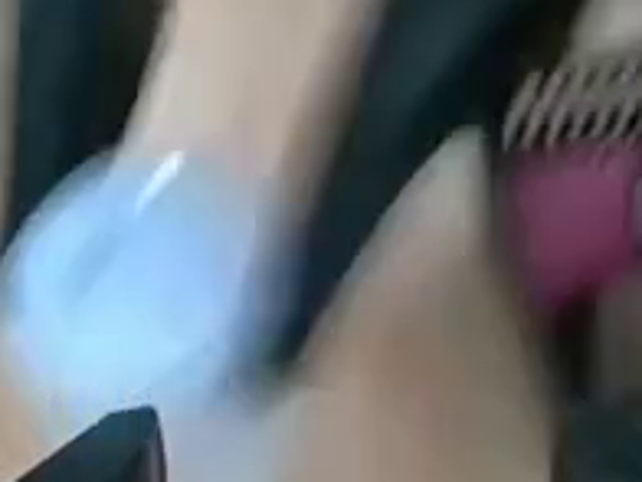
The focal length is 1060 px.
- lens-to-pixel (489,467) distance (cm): 28.1
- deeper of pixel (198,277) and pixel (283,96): pixel (283,96)
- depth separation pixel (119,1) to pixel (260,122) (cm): 20.8
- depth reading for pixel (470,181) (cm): 33.8
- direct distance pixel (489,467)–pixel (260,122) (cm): 13.8
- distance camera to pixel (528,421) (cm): 28.9
